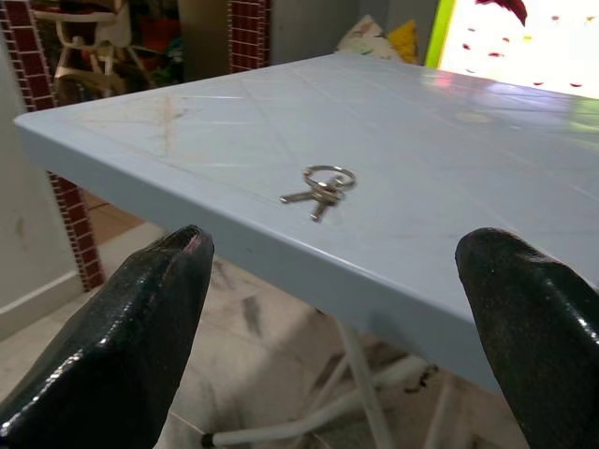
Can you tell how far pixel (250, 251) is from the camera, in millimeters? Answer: 249 millimeters
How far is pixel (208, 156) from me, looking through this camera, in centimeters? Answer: 32.3 centimeters
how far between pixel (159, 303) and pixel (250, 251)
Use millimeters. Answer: 183 millimeters
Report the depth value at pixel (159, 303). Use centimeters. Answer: 6.6 centimeters
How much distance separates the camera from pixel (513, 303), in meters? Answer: 0.076 meters
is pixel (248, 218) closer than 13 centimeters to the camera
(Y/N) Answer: N
